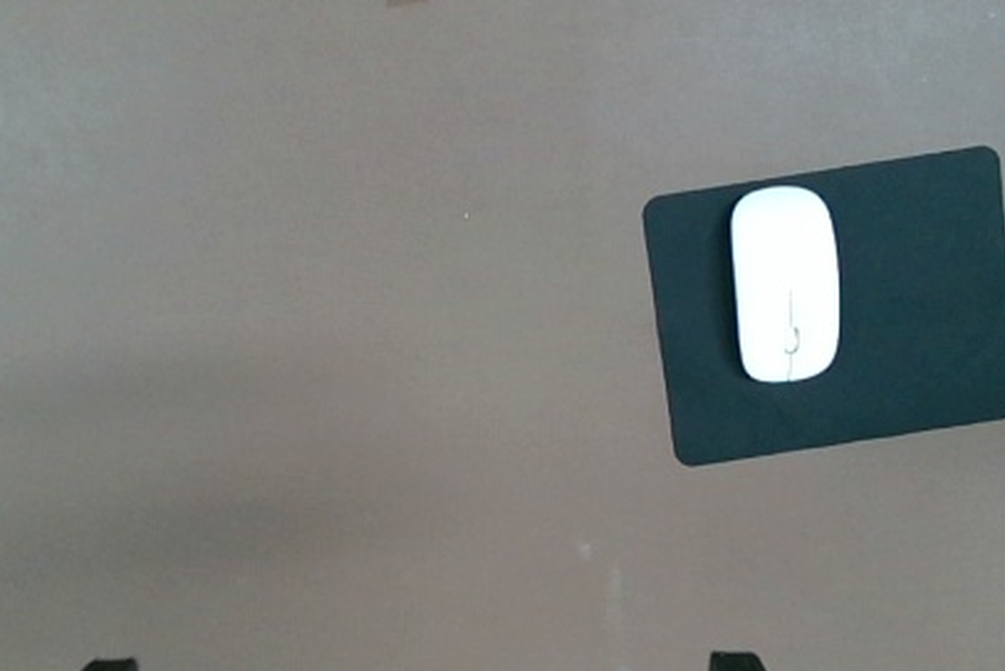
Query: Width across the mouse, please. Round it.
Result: about 6 cm
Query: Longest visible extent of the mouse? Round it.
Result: about 11 cm
